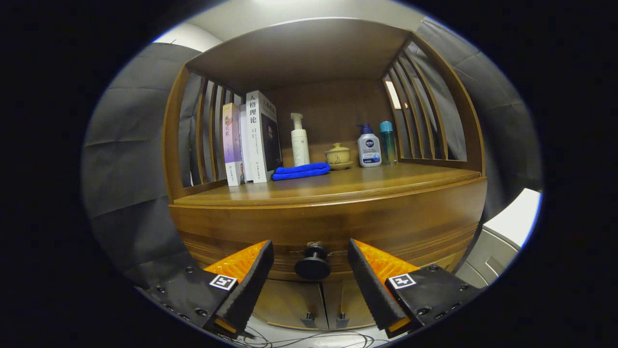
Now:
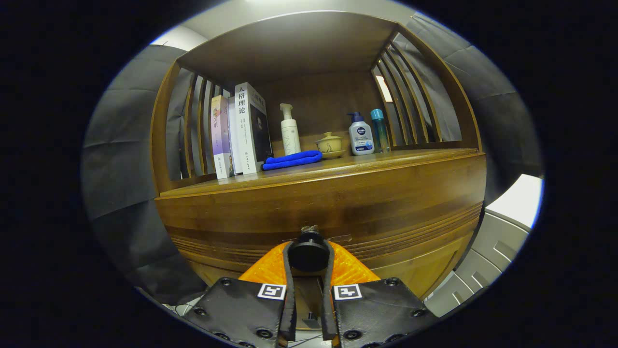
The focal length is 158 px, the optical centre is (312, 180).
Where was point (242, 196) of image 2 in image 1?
[255, 213]
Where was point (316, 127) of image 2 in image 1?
[325, 133]
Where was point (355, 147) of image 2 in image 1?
[363, 159]
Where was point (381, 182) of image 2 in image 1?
[382, 207]
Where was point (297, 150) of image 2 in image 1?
[306, 160]
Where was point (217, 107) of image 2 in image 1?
[228, 115]
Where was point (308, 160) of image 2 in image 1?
[316, 172]
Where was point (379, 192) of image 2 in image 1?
[379, 215]
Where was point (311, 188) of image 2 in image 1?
[319, 211]
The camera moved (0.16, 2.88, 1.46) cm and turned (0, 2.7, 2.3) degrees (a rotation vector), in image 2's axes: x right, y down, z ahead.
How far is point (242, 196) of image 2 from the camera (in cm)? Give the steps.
Match in image 1: (255, 213)
Lens distortion: too large to triangulate
Depth by eye ≈ 16.2 cm
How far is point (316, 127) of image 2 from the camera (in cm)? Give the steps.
Match in image 1: (325, 133)
Lens distortion: too large to triangulate
Depth by eye ≈ 48.7 cm
